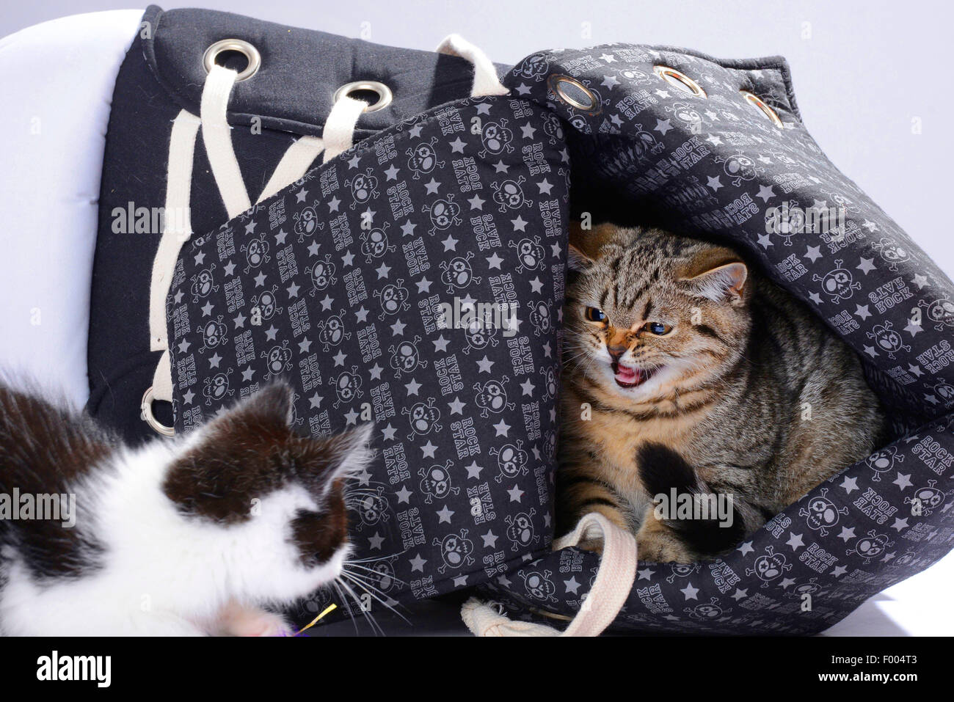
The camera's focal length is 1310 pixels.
Question: From the camera, how far is the tabby kitten at pixel [696, 390]? No need to be exact.
Answer: Around 64cm.

Question: How far off is the metal grommet at pixel [238, 48] from whoever took this picture? No need to be exact.
Answer: Around 72cm.

Question: Say whether point [656, 602] is located less than 40cm from the camera that shot this.
Answer: No.

Question: please estimate depth for point [652, 275]
No need to be exact.
Answer: Around 62cm.

Question: If I'm looking through this camera, how far away is point [652, 246]? No need to be exact.
Answer: Around 64cm.

Question: Quick one: depth of point [409, 252]? No need to be exact.
Answer: Around 59cm.

